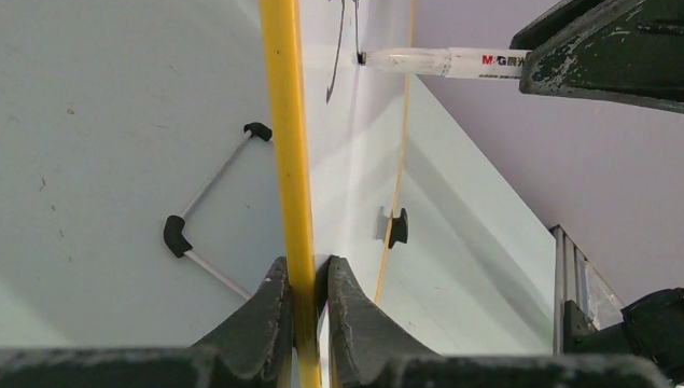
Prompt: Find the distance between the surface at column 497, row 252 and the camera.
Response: The surface at column 497, row 252 sits 58.8 cm from the camera.

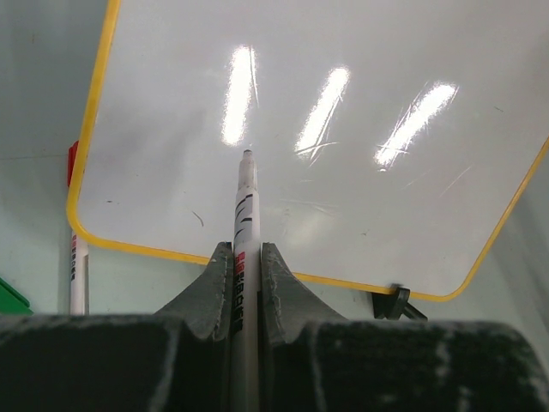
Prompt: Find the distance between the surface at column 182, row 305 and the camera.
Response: The surface at column 182, row 305 sits 8.4 cm from the camera.

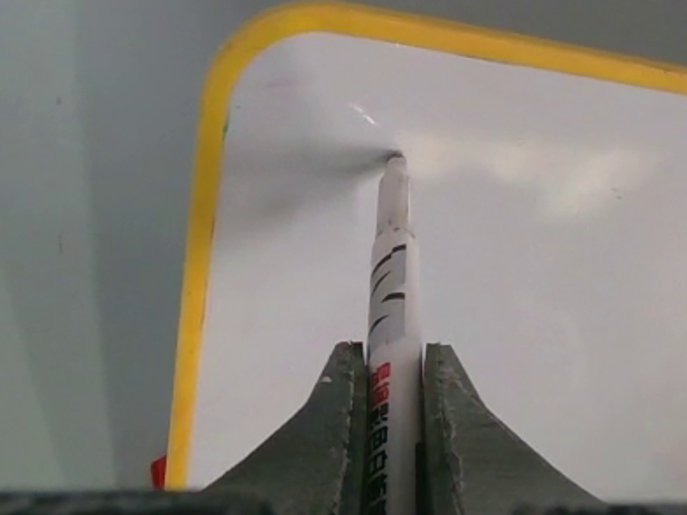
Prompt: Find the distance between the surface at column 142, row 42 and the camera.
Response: The surface at column 142, row 42 sits 37.5 cm from the camera.

